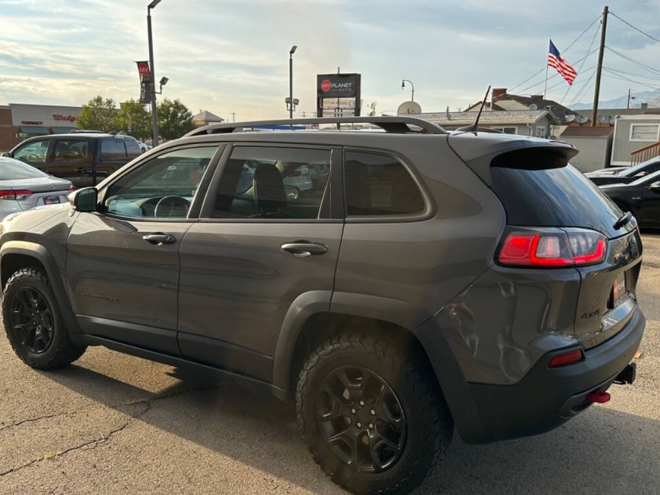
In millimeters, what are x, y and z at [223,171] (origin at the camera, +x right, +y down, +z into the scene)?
(-617, -443, 3502)

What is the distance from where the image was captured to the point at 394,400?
2.77m

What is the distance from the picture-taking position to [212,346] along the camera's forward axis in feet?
11.1

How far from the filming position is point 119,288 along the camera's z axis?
12.4ft

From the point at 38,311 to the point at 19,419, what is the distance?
3.04 feet

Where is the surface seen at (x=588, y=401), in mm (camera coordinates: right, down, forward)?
(1151, 687, 2634)

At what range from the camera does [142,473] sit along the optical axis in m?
3.10

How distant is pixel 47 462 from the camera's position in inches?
126

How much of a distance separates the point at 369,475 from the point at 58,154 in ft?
44.7

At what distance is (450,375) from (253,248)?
1215 mm

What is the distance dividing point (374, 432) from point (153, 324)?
1.58 m

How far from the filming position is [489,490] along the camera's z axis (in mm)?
3005

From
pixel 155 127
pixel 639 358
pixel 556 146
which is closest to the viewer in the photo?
pixel 556 146

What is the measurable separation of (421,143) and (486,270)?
0.73 m

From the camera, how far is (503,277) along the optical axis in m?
2.47

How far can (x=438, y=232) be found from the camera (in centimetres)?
263

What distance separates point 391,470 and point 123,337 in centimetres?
199

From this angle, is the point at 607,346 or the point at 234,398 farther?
the point at 234,398

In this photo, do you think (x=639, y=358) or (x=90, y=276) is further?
(x=639, y=358)

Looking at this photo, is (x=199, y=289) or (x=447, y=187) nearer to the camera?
(x=447, y=187)

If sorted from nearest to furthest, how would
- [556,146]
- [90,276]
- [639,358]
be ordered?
[556,146] → [90,276] → [639,358]

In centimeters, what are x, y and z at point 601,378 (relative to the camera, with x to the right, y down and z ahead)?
(121, 58, 262)

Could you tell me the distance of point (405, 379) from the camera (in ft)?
8.73
